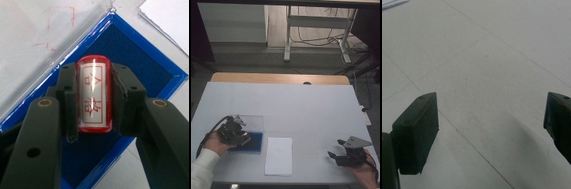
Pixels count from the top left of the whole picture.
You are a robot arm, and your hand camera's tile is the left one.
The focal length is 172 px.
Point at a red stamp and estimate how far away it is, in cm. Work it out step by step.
Pixel: (94, 94)
Edges: (93, 55), (95, 132)
Apparent size = sqrt((95 - 93)^2 + (132 - 55)^2) = 77 px
Real size: about 4.8 cm
Distance = focal length * real size / apparent size = 172 * 4.8 / 77 = 10.7 cm
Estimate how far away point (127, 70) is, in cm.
10.3
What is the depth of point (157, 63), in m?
0.14
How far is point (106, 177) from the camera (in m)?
0.14
